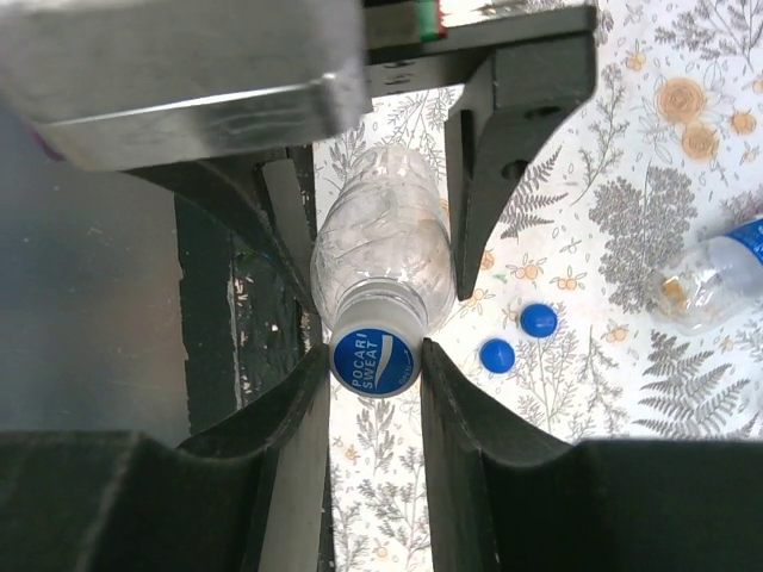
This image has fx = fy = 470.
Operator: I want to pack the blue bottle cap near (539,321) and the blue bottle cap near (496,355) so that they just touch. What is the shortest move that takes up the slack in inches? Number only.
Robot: 0.7
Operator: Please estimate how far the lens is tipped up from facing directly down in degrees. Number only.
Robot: 8
